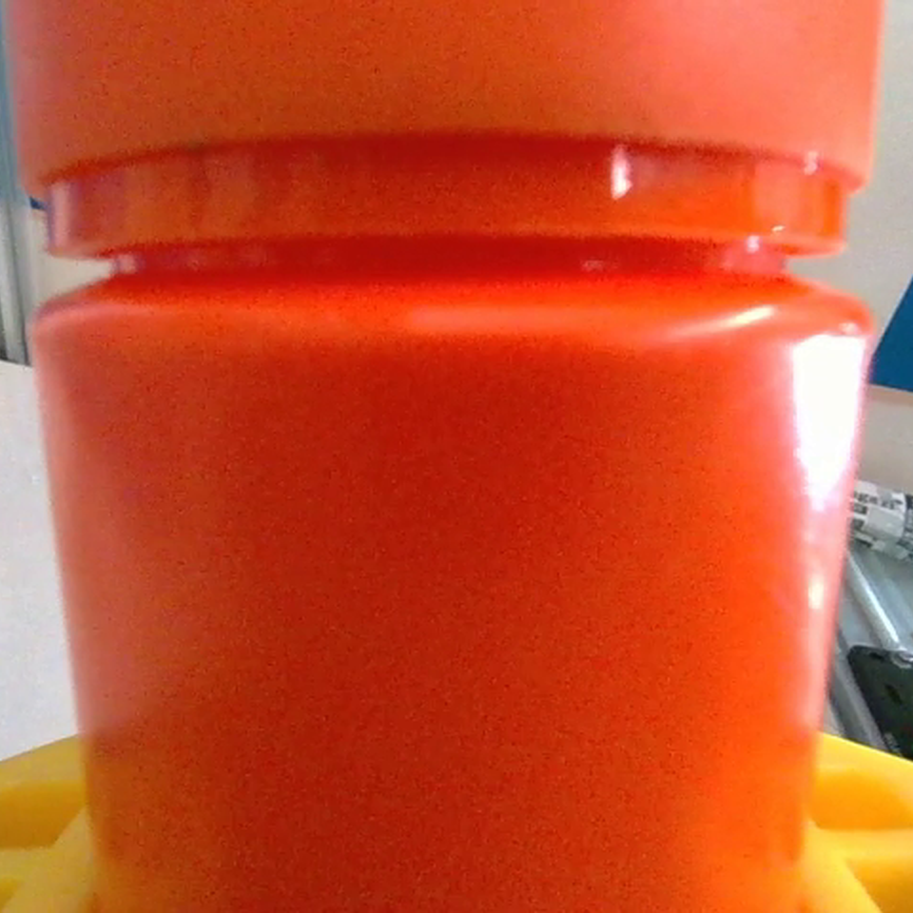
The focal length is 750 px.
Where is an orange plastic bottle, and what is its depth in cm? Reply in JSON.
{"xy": [451, 404], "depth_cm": 4.5}
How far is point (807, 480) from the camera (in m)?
0.050
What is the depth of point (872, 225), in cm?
58.9
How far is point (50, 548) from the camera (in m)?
0.489
